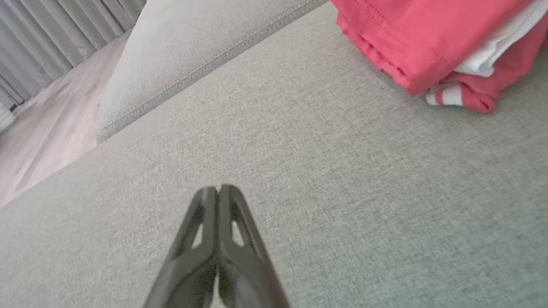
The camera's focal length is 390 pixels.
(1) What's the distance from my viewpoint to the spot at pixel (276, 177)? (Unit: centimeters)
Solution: approx. 22.7 cm
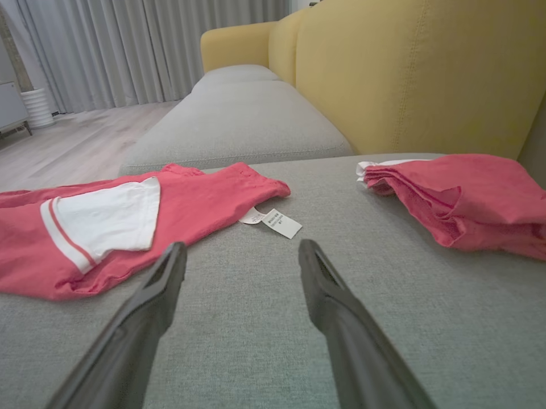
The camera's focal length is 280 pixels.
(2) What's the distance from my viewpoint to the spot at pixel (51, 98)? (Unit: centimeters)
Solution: approx. 319.2 cm
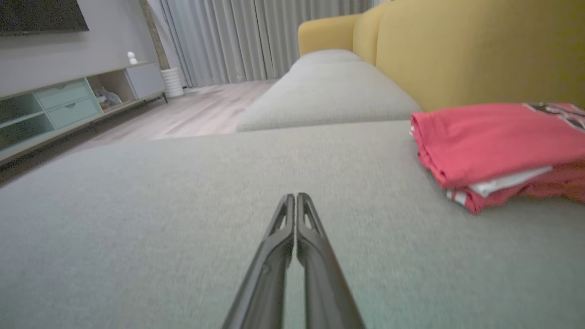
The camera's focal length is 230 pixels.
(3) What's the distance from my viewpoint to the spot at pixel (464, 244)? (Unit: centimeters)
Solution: approx. 17.6 cm
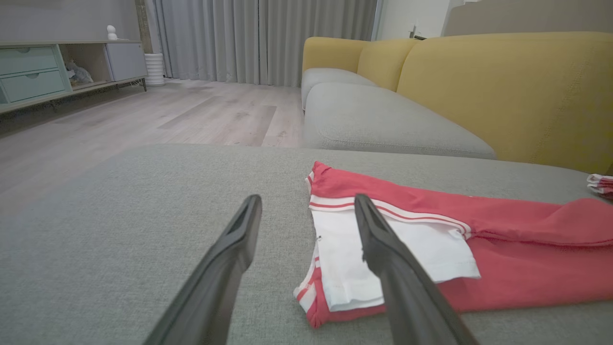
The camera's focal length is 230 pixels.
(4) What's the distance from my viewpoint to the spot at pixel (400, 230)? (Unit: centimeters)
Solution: approx. 22.1 cm
